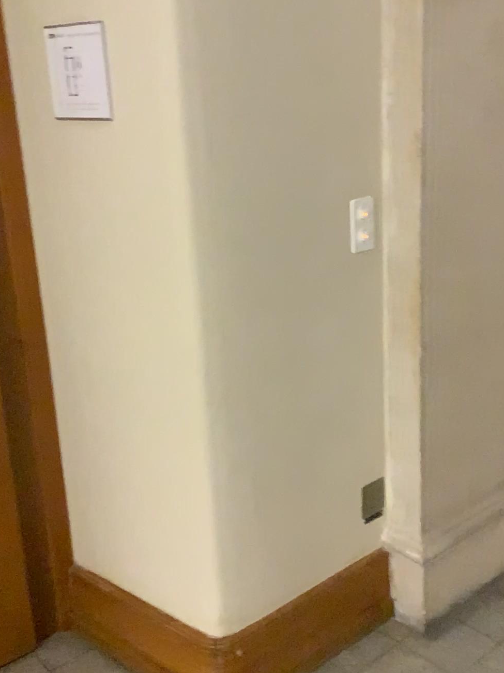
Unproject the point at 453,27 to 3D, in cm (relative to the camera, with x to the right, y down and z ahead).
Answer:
(52, -80, 210)

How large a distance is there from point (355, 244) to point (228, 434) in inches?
24.1

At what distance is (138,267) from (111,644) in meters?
1.17

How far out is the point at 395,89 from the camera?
206 centimetres

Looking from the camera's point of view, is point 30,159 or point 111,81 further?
point 30,159

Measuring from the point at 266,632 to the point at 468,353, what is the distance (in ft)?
3.16

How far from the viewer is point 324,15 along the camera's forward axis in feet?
6.32

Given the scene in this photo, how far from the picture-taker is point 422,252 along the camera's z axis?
215cm

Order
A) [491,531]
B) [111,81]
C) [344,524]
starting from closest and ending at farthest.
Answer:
[111,81] → [344,524] → [491,531]

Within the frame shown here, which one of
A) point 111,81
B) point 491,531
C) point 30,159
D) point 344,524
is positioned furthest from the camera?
point 491,531

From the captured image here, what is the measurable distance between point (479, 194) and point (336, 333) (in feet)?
1.86

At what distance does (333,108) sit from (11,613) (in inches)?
65.9

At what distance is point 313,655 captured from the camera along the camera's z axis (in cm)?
235

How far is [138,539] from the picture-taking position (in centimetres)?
226

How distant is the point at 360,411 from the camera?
7.70 feet

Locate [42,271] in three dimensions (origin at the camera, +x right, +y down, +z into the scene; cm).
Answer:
(-56, -17, 220)

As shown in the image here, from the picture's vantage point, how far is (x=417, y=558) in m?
2.42

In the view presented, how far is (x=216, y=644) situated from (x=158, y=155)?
125 cm

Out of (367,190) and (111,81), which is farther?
(367,190)

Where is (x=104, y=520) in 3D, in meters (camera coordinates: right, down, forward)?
(-0.42, 0.52, 2.35)

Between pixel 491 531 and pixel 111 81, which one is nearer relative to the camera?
pixel 111 81

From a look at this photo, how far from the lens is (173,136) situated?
1.79 meters

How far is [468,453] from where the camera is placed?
2.51 metres
